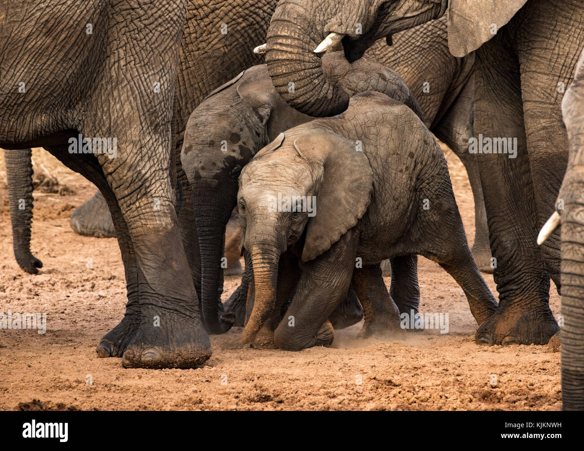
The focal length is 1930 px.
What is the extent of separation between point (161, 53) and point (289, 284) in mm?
1753

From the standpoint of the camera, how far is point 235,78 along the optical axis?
10023 millimetres

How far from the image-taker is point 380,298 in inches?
386

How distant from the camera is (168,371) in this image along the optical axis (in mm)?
7910

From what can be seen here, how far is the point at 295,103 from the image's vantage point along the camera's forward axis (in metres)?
8.24

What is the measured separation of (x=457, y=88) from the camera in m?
13.0

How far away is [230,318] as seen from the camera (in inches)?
404

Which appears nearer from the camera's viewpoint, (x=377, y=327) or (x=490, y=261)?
(x=377, y=327)

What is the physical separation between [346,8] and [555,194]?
48.7 inches

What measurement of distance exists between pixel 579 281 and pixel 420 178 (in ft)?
14.7

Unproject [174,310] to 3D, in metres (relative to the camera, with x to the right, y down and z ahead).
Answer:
(-0.50, 0.36, 8.22)

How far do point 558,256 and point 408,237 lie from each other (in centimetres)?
136

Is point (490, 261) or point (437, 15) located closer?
point (437, 15)

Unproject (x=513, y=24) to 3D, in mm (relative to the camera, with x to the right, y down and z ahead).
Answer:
(988, -893, 8578)

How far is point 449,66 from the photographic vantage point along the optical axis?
1253cm

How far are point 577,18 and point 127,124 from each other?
1939 millimetres

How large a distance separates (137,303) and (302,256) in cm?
80

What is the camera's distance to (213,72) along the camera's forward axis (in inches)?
422

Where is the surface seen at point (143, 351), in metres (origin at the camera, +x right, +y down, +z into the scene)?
(-0.61, 0.52, 8.00)

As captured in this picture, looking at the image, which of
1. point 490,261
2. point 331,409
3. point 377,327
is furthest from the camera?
point 490,261

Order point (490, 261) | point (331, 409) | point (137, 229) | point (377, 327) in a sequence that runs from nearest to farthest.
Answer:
1. point (331, 409)
2. point (137, 229)
3. point (377, 327)
4. point (490, 261)

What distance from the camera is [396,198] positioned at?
30.9 ft

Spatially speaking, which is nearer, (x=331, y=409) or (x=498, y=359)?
(x=331, y=409)
